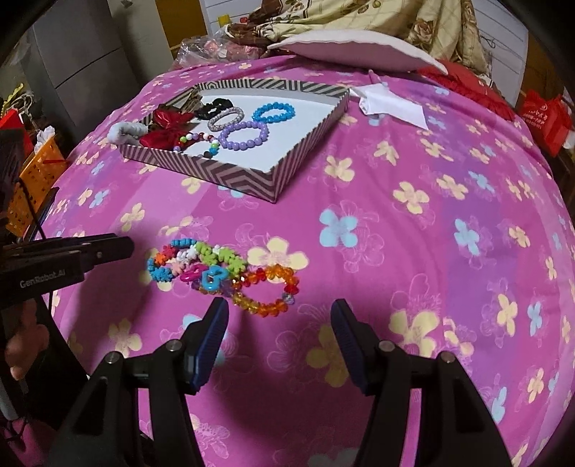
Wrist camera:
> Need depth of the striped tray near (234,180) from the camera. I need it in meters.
I'd say 0.193 m.
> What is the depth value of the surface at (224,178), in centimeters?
About 19.9 cm from the camera.
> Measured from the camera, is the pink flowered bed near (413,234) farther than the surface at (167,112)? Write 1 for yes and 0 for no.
0
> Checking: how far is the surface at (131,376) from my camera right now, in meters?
The surface at (131,376) sits about 0.060 m away.
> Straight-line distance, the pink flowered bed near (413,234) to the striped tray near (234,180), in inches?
It's about 6.6 in.
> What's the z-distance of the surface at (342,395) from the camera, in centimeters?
Close to 11.2 cm.
